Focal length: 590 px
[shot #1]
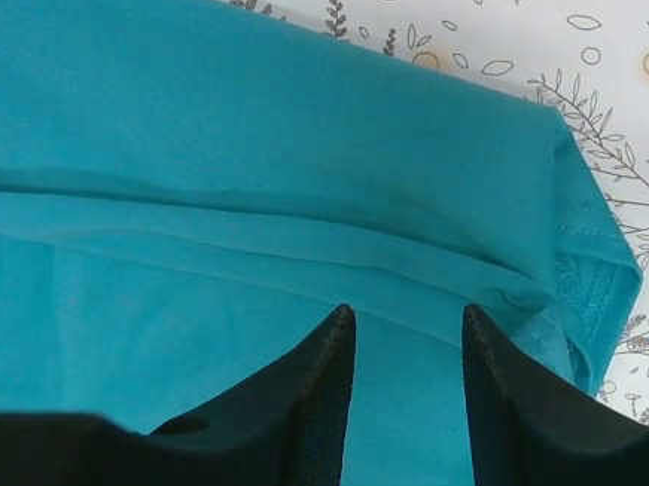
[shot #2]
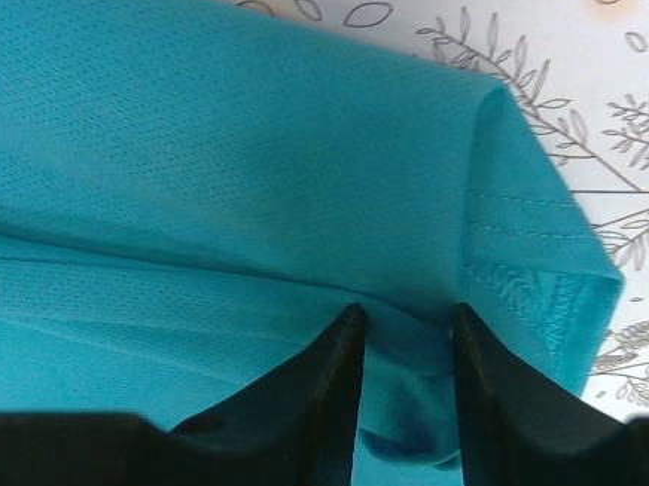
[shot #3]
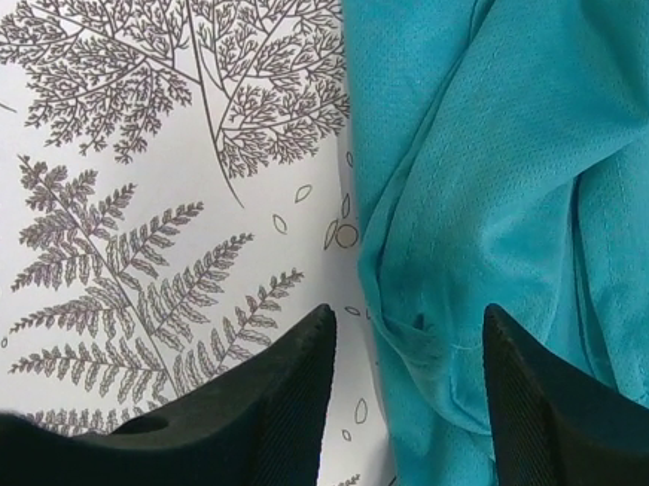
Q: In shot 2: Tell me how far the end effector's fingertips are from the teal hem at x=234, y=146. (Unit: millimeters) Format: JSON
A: {"estimate_mm": 59}
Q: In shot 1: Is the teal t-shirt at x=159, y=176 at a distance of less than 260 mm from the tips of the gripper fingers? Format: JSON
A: {"estimate": true}
